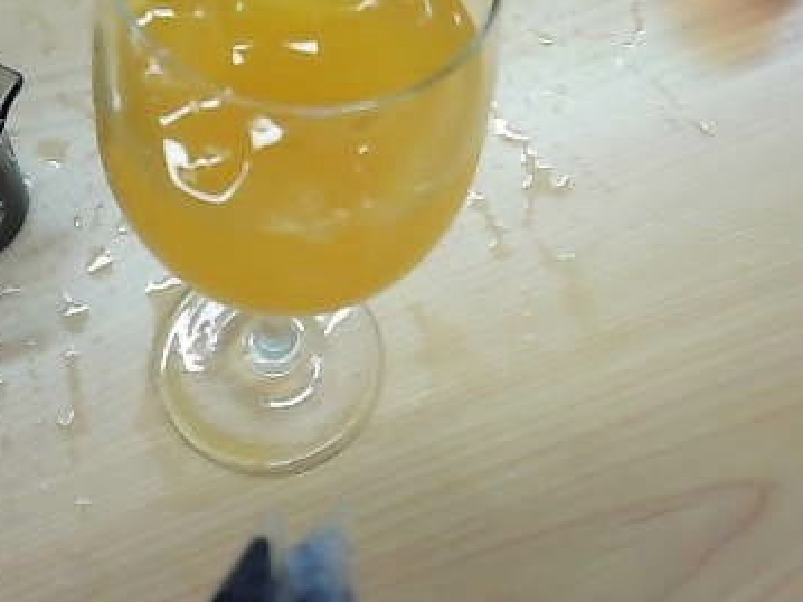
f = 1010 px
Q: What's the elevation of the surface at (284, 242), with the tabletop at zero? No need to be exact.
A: It's 16 cm up.
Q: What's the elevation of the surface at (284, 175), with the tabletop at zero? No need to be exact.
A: Its height is 18 cm.
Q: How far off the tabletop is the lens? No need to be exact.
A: The camera is at 32 cm.
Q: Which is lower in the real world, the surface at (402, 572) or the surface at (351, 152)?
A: It's the surface at (402, 572).
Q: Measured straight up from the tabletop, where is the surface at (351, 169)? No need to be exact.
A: Its height is 18 cm.
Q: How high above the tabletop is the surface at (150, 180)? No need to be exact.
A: It's 17 cm up.
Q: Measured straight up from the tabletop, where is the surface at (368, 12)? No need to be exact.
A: Its height is 17 cm.
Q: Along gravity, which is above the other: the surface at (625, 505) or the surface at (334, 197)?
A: The surface at (334, 197) is higher.
